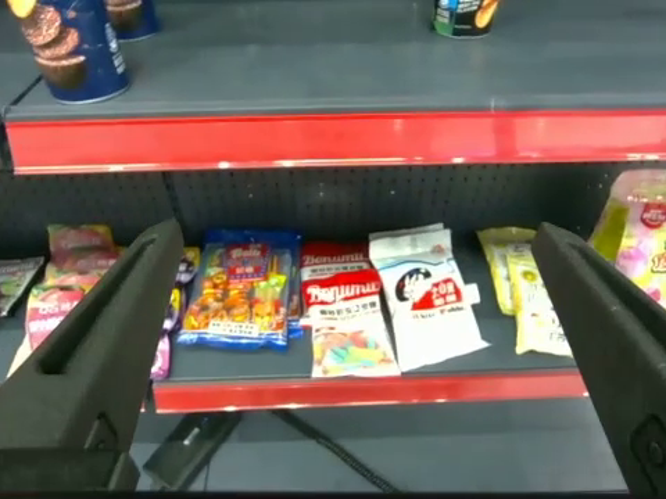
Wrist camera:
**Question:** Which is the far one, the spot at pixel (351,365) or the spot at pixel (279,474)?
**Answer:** spot at pixel (279,474)

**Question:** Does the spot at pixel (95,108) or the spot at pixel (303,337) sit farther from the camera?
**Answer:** spot at pixel (303,337)

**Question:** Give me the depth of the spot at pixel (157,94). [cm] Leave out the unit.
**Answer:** 37.7

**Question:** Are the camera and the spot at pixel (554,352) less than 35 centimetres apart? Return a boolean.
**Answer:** False

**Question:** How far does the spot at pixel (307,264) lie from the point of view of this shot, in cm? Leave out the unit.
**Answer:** 76.6

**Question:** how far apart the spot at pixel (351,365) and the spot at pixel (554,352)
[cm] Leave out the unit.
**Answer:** 29.5

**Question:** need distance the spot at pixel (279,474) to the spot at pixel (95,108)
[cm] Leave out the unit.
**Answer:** 80.6

